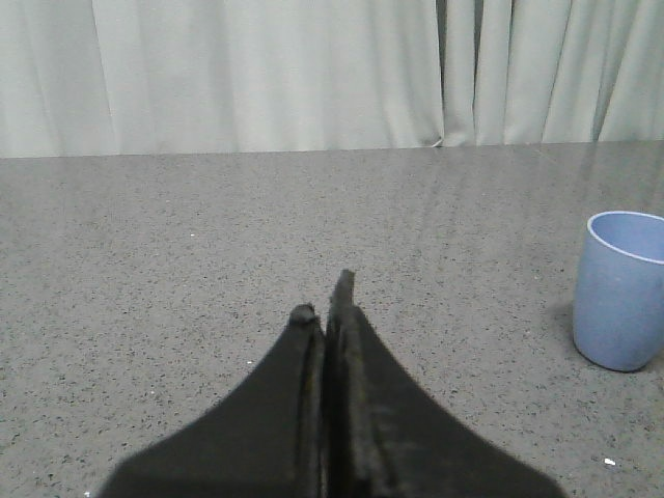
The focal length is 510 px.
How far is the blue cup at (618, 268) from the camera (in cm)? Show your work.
Physical span ≈ 12.0 cm
Opposite edges: (618, 212), (618, 369)
Span in pixels = 369 - 212 = 157 px
Distance from the camera = focal length · physical span / span in pixels = 510 · 12.0 / 157 = 39.0 cm
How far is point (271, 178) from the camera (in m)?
0.72
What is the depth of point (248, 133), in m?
0.82
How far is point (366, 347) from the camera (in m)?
0.10
